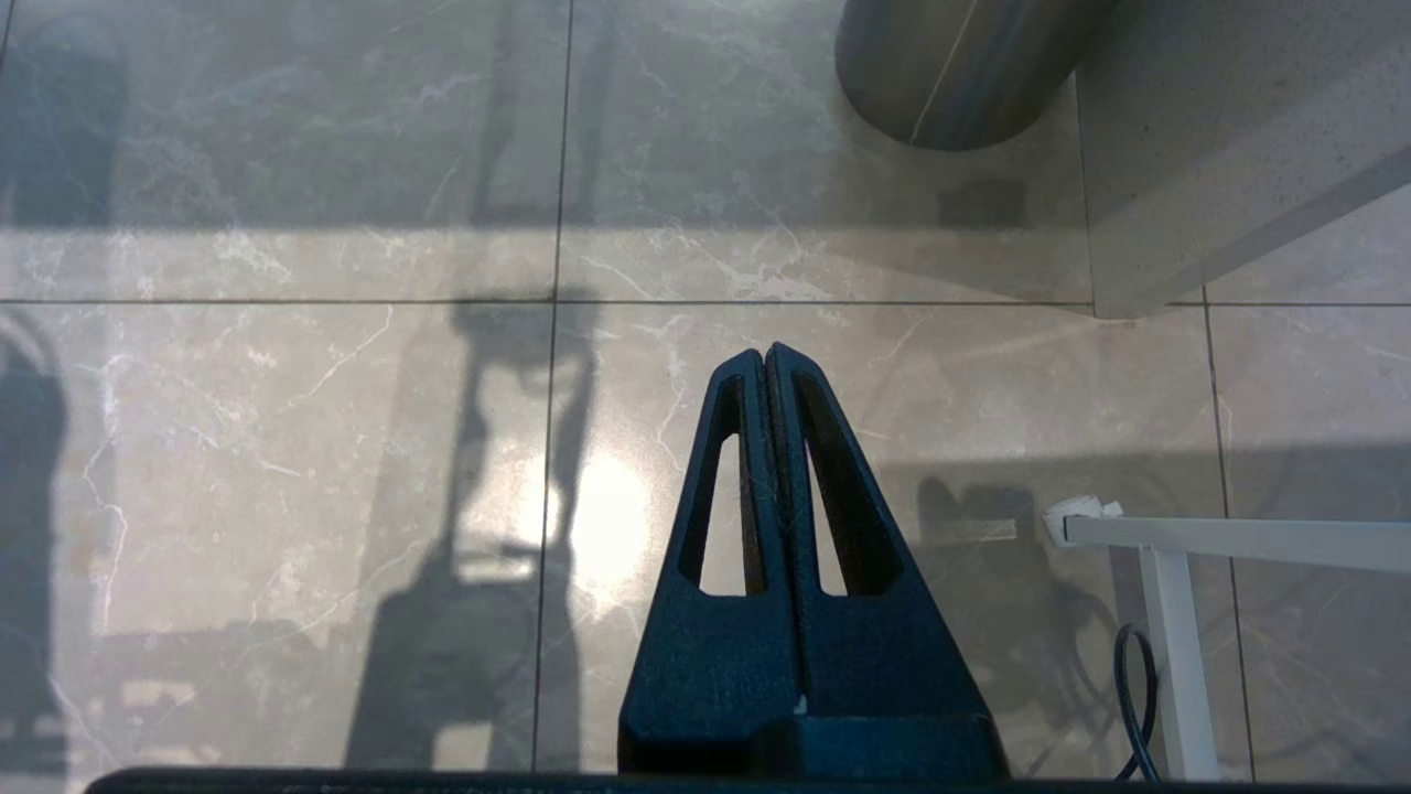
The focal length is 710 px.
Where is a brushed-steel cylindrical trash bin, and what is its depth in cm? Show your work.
Pixel: (952, 64)
Endpoints: (838, 74), (1067, 74)
Size in the image = 1067 - 838 = 229 px
True size ≈ 19.8 cm
Distance = focal length * true size / size in the image = 710 * 19.8 / 229 = 61.4 cm
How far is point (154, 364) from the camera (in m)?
0.670
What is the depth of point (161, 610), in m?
0.636
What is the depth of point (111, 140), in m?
0.705
